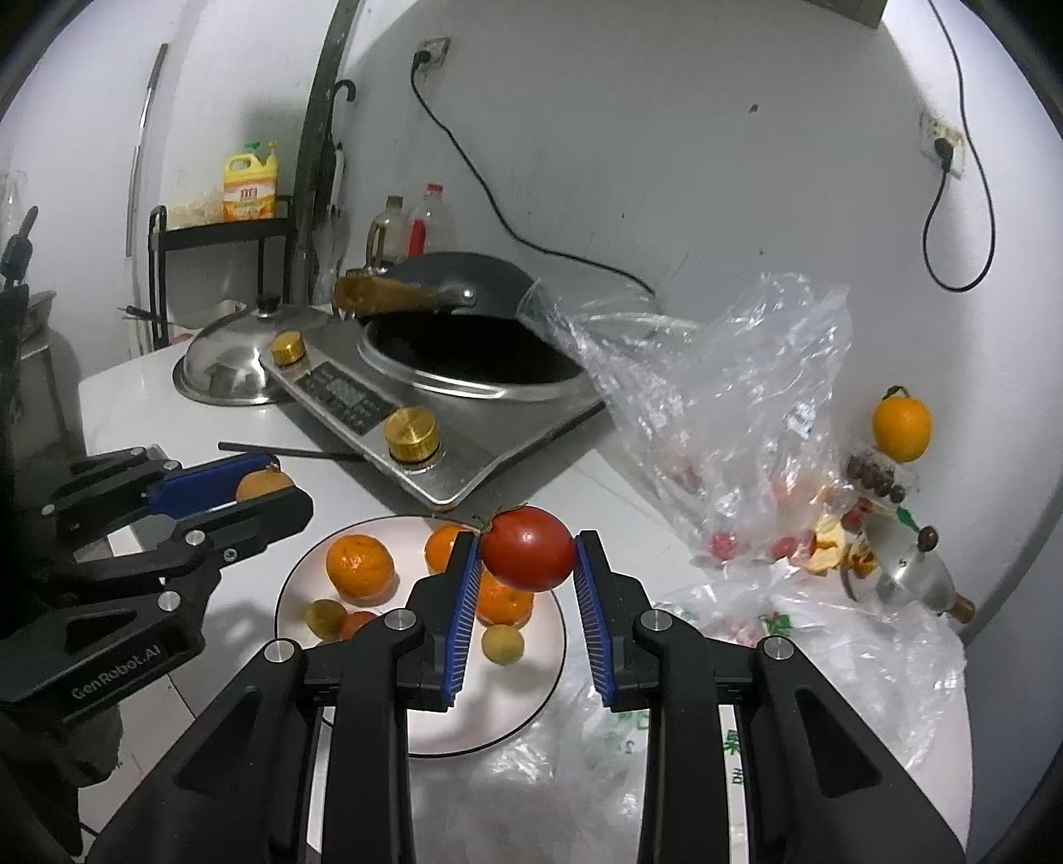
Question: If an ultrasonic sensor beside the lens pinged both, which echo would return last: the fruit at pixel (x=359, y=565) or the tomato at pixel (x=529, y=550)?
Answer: The fruit.

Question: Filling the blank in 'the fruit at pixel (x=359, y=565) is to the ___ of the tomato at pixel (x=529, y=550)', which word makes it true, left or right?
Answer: Left.

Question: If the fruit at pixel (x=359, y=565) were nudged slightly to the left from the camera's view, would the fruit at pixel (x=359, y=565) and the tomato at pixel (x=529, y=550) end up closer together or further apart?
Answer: Further apart.

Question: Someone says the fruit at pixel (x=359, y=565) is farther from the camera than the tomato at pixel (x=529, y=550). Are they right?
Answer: Yes.

